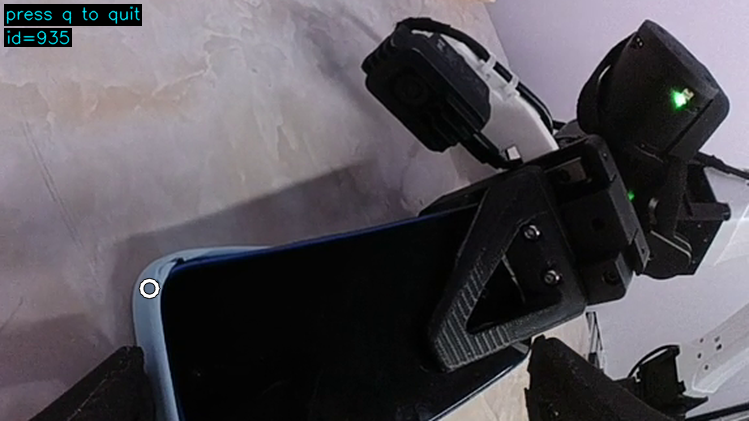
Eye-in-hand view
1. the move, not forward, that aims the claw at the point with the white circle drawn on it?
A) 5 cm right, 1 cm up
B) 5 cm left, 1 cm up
B)
